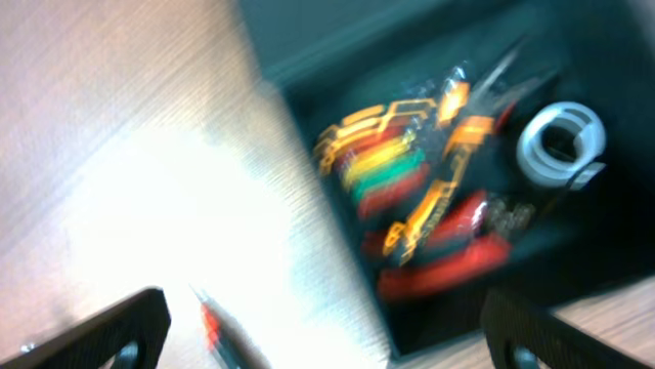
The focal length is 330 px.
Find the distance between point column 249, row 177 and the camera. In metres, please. 0.278 metres
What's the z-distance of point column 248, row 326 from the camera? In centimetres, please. 28.9 centimetres
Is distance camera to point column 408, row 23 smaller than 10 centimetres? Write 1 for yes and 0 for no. 0
